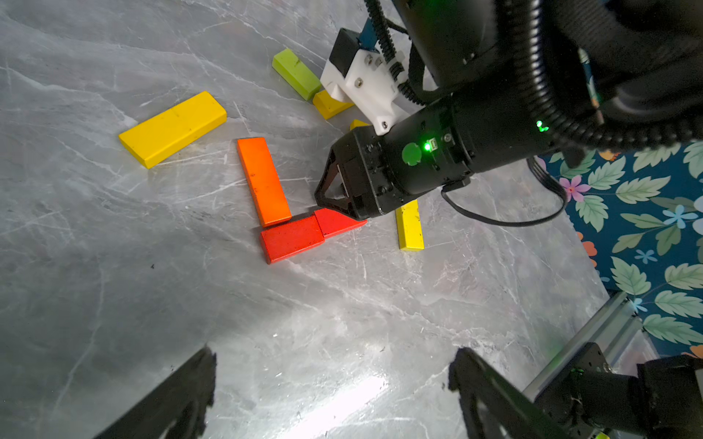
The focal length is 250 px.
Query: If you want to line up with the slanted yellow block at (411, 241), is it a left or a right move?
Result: right
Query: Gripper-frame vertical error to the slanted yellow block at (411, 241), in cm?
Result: down by 7.2
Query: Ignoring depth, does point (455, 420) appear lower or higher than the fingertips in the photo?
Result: lower
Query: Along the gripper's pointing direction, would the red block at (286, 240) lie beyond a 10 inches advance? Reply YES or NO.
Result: NO
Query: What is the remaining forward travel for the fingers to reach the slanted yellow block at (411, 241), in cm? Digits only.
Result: 20.1
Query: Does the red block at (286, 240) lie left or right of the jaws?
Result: left
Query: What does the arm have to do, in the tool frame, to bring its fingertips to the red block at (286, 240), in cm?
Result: left by 5.2, down by 3.6, forward by 14.4
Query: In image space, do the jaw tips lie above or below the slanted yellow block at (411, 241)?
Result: below
